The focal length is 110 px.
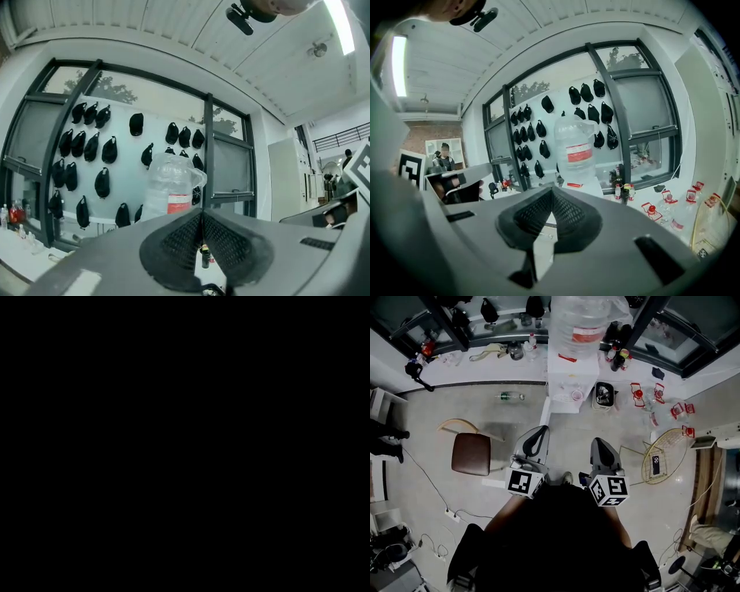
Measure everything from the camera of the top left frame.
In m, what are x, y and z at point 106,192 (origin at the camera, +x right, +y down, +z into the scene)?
(-0.718, 0.389, 0.848)

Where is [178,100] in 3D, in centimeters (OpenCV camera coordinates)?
(-9.3, -65.9, 145.9)

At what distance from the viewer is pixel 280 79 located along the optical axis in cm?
126.6

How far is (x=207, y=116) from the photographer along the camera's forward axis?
57.57 inches

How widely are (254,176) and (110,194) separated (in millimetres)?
1899

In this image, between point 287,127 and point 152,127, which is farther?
point 287,127

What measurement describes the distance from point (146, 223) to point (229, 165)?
1476 millimetres

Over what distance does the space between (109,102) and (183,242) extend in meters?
1.471

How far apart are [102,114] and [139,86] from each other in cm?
59.7

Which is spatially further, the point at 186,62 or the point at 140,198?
the point at 186,62

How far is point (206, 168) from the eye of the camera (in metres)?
1.221

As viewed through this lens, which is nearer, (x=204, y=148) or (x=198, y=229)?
(x=198, y=229)

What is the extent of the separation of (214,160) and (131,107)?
1.167 meters

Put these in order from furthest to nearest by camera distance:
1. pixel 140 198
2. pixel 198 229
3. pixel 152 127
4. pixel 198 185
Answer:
pixel 152 127, pixel 140 198, pixel 198 185, pixel 198 229

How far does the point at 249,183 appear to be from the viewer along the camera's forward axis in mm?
1457

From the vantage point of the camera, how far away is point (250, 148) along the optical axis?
5.293ft

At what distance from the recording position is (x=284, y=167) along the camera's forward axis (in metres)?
1.095

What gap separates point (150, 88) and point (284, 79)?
6.977 ft

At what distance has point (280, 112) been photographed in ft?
6.329

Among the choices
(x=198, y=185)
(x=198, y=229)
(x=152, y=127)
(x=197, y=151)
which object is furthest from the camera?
(x=197, y=151)

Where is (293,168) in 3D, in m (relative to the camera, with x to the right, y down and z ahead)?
(1.360, 0.240, 0.966)

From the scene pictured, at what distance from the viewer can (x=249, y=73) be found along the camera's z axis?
1.370 metres

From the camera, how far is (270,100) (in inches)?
69.35
